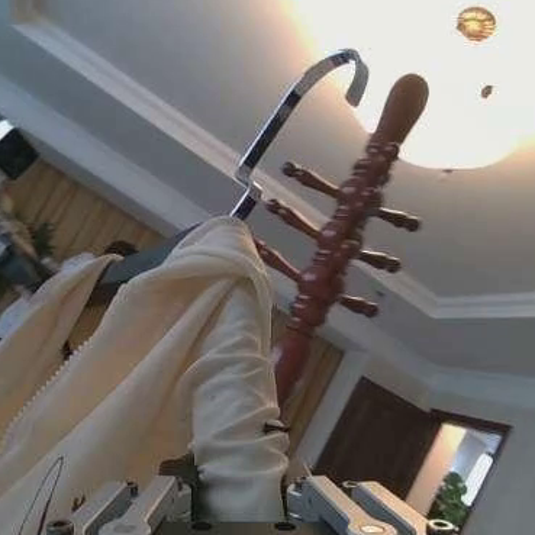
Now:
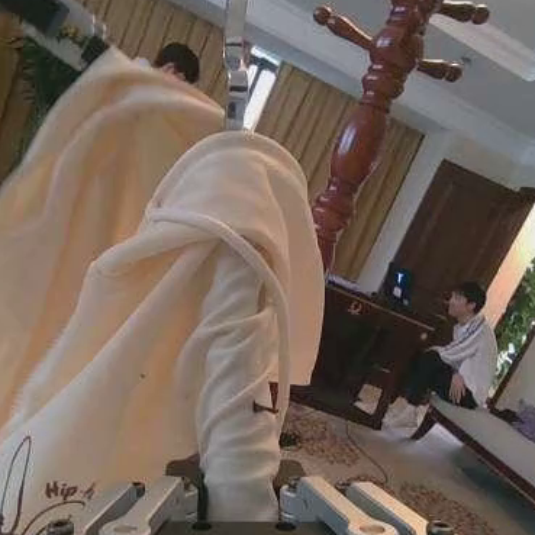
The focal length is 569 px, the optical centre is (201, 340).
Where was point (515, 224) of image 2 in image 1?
[426, 441]
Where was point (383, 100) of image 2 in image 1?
[308, 327]
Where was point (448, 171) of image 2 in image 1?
[366, 387]
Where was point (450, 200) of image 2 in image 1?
[367, 414]
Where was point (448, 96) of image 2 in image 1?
[365, 321]
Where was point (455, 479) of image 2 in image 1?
out of view
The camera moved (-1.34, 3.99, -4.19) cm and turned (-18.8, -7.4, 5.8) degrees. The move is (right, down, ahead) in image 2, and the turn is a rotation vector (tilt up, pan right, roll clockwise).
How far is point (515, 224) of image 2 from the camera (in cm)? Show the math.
In image 1: (426, 441)
Lens distortion: small
Corrected for the turn = (426, 441) rotated by (18.8, 7.4, -5.8) degrees = (517, 224)
Disparity in x = 517 - 515 = 2 px, too small to triangulate
Depth by eye ≈ 474.8 cm
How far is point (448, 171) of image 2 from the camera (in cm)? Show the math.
In image 1: (366, 387)
Lens distortion: small
Corrected for the turn = (366, 387) rotated by (18.8, 7.4, -5.8) degrees = (451, 172)
Disparity in x = 451 - 448 = 3 px, too small to triangulate
Depth by eye ≈ 464.5 cm
